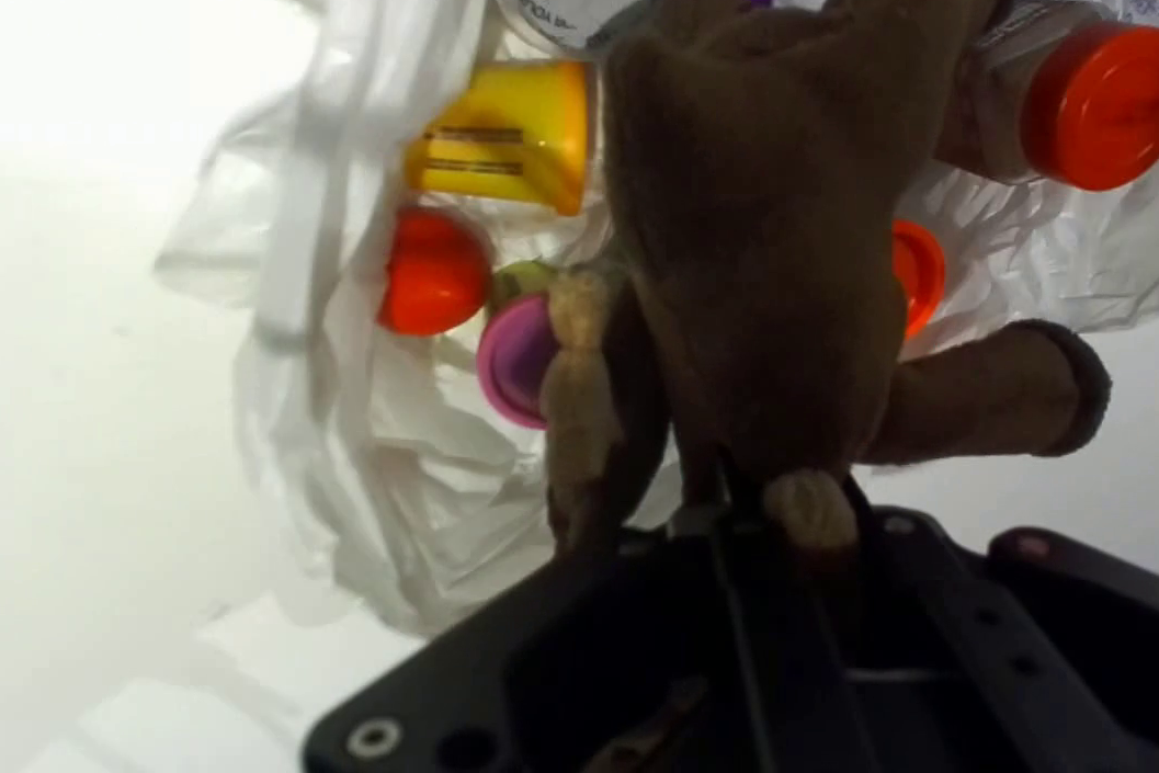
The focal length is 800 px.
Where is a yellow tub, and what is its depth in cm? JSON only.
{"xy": [501, 132], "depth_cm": 24.4}
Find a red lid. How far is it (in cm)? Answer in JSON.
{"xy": [433, 274], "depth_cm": 25.5}
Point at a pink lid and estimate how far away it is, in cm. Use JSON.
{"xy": [513, 360], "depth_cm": 26.7}
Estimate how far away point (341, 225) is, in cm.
19.4
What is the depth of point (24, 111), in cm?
24.5
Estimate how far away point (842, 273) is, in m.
0.141
